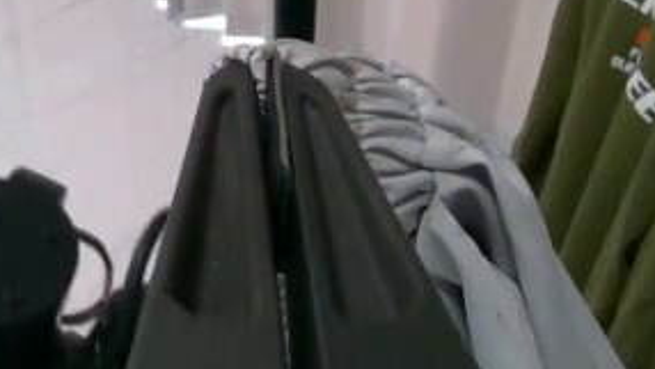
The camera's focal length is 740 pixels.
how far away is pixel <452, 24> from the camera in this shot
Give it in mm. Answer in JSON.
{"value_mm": 1480}
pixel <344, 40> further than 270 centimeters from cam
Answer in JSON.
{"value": false}
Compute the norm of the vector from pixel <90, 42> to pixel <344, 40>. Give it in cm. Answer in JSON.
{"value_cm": 73.0}
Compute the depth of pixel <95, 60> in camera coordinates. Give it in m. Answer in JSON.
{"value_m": 1.906}
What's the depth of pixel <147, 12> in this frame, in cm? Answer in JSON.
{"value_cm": 212.0}
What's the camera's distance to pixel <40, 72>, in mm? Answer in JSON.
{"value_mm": 1862}
